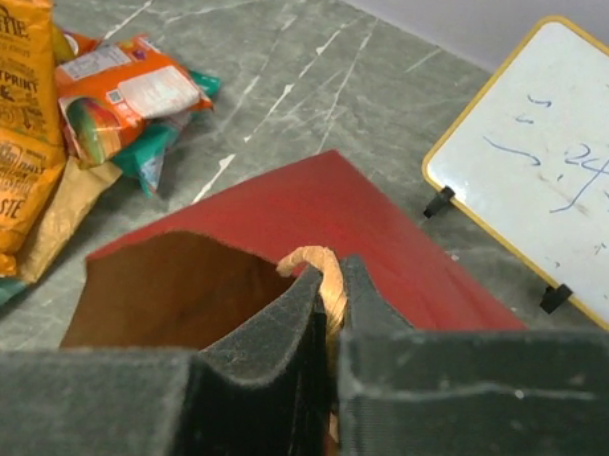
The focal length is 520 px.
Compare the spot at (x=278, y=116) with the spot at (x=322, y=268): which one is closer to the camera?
The spot at (x=322, y=268).
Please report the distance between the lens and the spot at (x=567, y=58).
47.6 cm.
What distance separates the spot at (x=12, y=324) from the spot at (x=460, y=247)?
42.7 cm.
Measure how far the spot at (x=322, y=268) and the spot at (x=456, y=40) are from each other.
58.6 cm.
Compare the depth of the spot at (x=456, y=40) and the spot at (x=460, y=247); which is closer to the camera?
The spot at (x=460, y=247).
